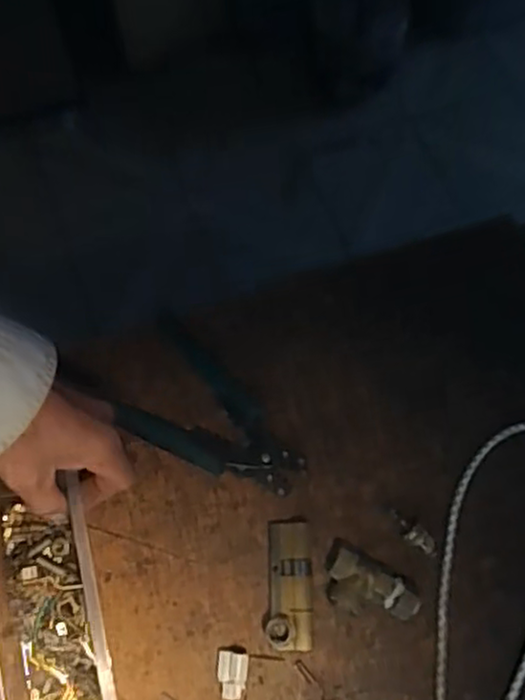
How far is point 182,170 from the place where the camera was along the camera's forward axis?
1.385 meters

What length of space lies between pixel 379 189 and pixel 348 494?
3.542 ft

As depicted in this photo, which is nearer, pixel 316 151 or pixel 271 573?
pixel 271 573

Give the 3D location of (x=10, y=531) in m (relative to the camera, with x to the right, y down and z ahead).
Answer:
(-0.183, 0.131, 0.484)

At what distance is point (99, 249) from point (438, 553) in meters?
1.064

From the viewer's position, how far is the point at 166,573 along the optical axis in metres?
0.503

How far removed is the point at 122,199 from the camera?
53.62 inches

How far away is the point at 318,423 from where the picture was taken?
540 mm

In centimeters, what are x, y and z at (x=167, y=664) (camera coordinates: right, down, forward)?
(-6.8, 22.6, 48.2)

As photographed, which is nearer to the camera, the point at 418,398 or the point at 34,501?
the point at 34,501

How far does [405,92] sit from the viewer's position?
143.5 cm

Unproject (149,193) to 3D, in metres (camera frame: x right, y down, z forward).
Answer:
(-0.230, -0.319, 1.375)

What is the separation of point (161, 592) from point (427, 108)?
1252mm

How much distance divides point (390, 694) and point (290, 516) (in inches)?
5.59

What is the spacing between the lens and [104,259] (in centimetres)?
140.0

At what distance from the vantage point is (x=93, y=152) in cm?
136.6

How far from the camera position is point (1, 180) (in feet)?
4.284

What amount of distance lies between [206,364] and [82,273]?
3.024 ft

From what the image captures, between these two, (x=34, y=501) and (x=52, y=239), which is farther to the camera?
(x=52, y=239)

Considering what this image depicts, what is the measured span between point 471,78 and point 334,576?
124.7 cm

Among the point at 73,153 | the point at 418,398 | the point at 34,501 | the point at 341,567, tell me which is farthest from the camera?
the point at 73,153

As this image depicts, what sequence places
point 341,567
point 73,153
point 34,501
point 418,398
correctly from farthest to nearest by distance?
1. point 73,153
2. point 418,398
3. point 341,567
4. point 34,501

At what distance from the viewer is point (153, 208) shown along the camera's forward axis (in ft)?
4.544
